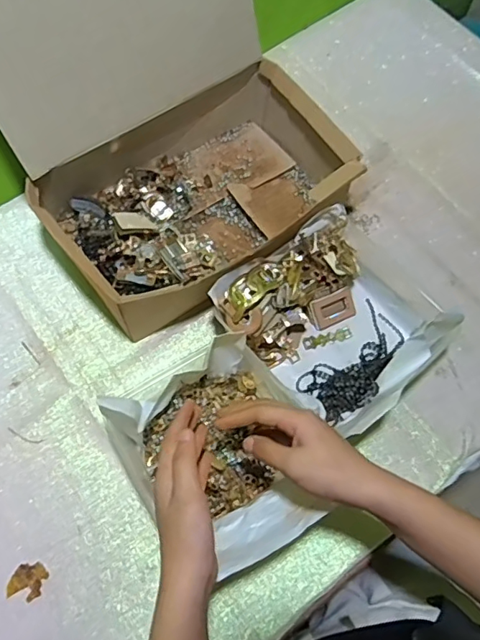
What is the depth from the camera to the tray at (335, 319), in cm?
58.1
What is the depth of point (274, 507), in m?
0.459
